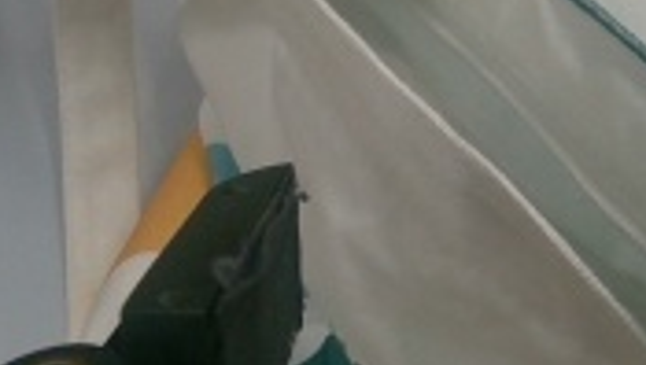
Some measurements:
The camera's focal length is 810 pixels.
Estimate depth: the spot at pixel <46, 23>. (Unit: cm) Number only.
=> 35.7
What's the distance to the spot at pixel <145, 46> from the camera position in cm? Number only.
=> 33.3
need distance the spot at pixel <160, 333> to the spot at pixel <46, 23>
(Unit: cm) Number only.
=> 31.2
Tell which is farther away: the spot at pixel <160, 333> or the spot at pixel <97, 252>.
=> spot at pixel <97, 252>
